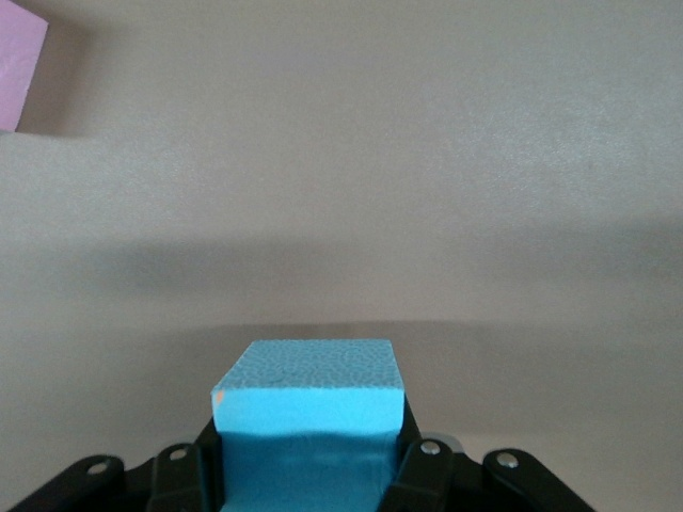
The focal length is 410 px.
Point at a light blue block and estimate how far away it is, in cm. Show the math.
Pixel: (310, 411)
Endpoints: (216, 426), (401, 426)
Apparent size = 401 − 216 = 185 px
Real size ≈ 5.6 cm
Distance = focal length × real size / apparent size = 410 × 5.6 / 185 = 12.4 cm
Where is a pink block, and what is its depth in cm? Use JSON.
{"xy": [22, 29], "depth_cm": 21.2}
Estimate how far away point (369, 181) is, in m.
0.223
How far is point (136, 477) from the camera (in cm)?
10.9
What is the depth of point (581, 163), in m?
0.215
